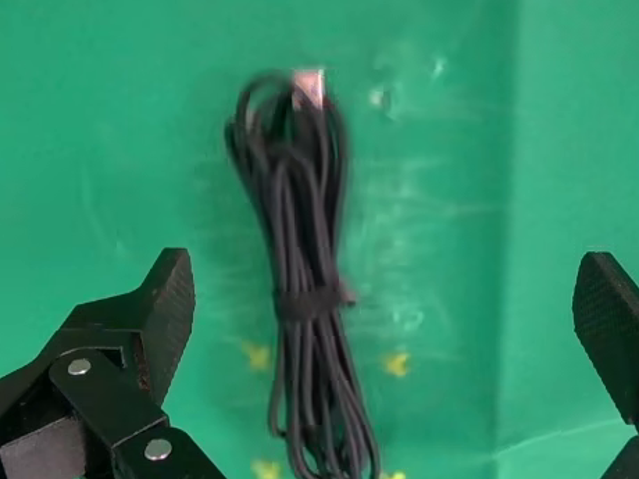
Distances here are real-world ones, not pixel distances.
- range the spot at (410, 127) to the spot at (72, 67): 14.9cm
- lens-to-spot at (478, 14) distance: 23.6cm
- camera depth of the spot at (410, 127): 24.9cm
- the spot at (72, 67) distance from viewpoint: 26.8cm
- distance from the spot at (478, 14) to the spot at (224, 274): 15.5cm
